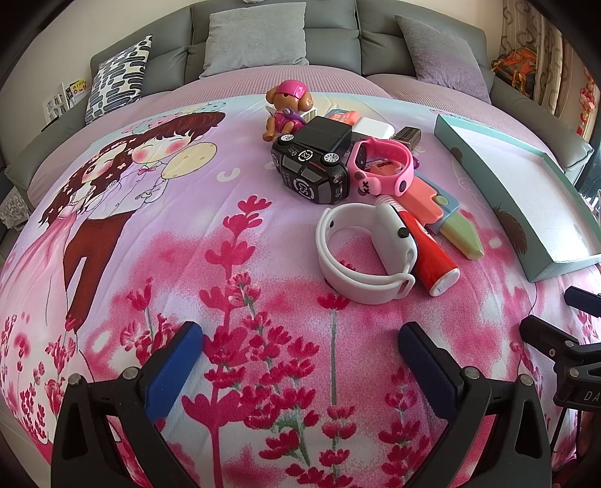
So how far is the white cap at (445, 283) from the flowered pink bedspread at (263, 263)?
3.9 in

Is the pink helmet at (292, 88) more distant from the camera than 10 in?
No

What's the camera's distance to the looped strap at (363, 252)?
5.2 in

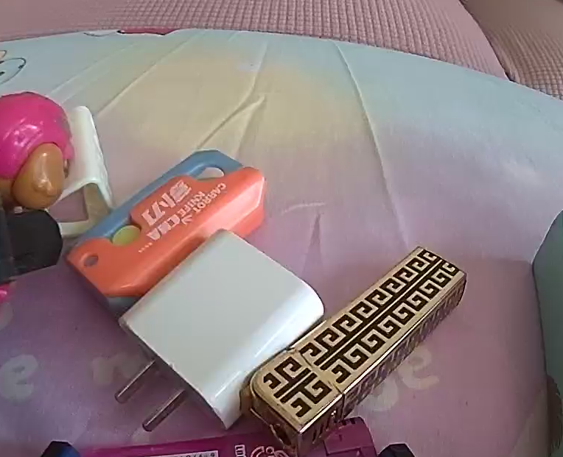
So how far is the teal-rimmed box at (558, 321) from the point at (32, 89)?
11.6 in

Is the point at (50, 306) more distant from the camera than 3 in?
Yes

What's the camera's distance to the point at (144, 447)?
4.1 in

